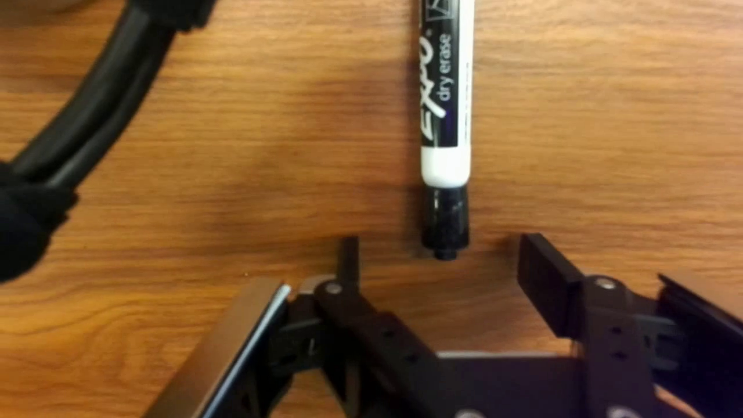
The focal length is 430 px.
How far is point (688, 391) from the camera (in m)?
0.113
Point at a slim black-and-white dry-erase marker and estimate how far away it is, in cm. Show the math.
Pixel: (446, 124)
Opposite edges: (420, 129), (471, 130)
Apparent span = √((471 - 420)² + (130 - 129)²) = 51 px
Actual span ≈ 1.9 cm
Distance from the camera = focal length × actual span / apparent span = 430 × 1.9 / 51 = 16.0 cm
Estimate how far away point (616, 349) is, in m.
0.086
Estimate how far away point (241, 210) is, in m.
0.177
